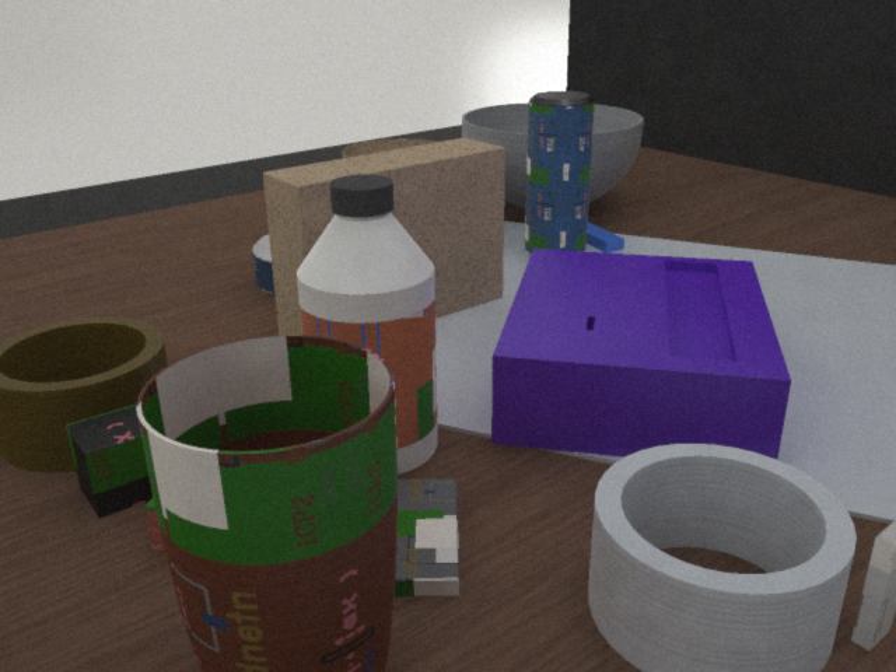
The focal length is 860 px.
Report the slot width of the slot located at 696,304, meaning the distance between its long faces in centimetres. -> 3.3 cm
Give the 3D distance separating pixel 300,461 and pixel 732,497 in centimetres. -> 21.2 cm
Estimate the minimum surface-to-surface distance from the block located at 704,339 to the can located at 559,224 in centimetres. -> 12.5 cm
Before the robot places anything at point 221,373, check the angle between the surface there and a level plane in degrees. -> 90 degrees
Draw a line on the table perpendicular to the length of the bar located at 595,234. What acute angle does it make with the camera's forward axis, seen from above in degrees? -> 64 degrees
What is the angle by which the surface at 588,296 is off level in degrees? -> 0 degrees
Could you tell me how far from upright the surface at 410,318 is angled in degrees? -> 1 degree
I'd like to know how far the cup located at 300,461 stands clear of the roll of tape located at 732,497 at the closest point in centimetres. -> 7.9 cm
